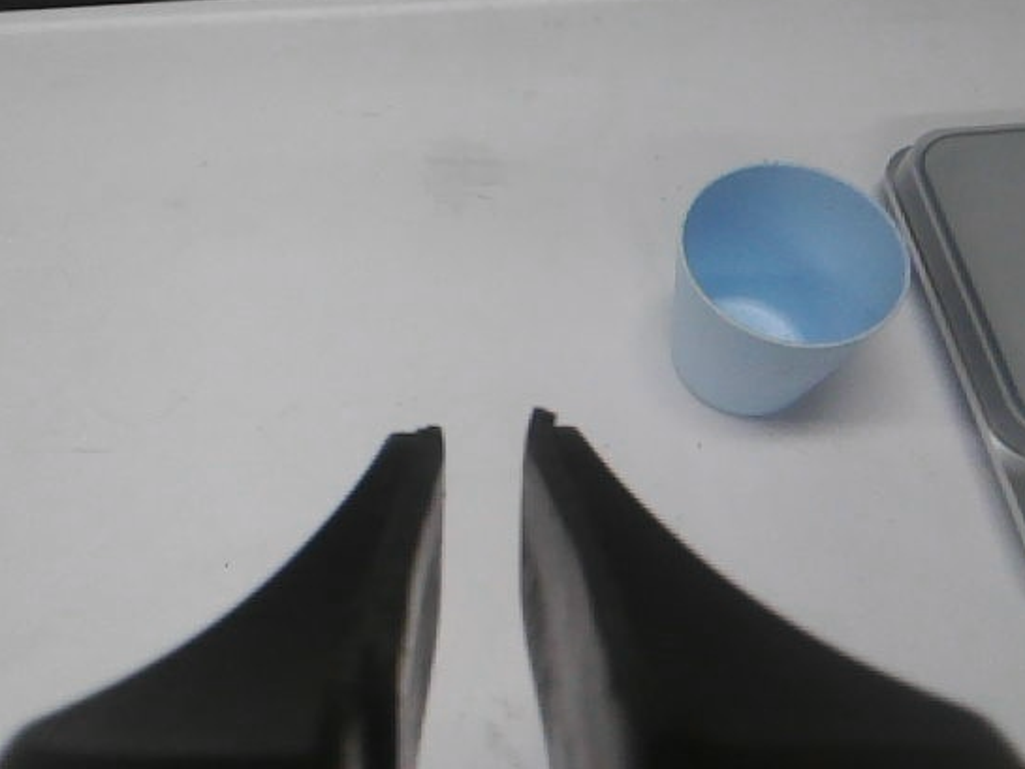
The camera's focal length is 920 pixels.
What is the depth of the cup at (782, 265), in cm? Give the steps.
Physical span ~ 9.6 cm
Edges: (675, 368), (860, 192)
Span in pixels = sqrt((860 - 675)**2 + (368 - 192)**2) = 255 px
Distance from the camera = focal length * physical span / span in pixels = 920 * 9.6 / 255 = 34.6 cm
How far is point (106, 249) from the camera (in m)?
0.415
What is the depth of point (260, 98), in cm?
46.1
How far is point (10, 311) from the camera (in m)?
0.399
